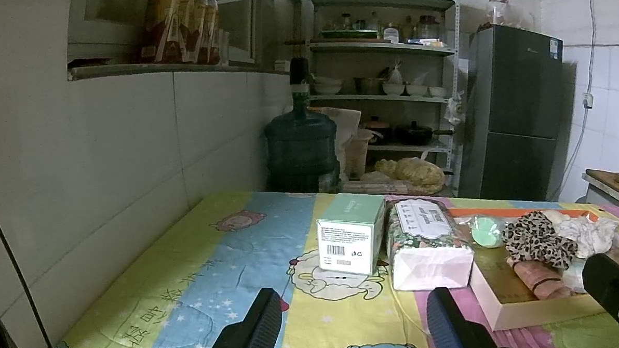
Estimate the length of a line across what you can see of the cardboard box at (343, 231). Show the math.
Real size ≈ 7.2 cm
Edge pixels: (317, 229), (381, 235)
Size in pixels = √((381 − 317)² + (235 − 229)²) = 64 px
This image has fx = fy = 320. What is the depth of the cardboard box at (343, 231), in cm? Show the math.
Depth = focal length × real size / size in pixels = 320 × 7.2 / 64 = 36.0 cm
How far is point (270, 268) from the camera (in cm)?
37.3
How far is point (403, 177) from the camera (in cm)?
144.1
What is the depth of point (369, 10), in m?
2.039
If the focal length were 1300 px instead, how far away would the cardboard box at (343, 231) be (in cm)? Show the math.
Depth = focal length × real size / size in pixels = 1300 × 7.2 / 64 = 146.2 cm
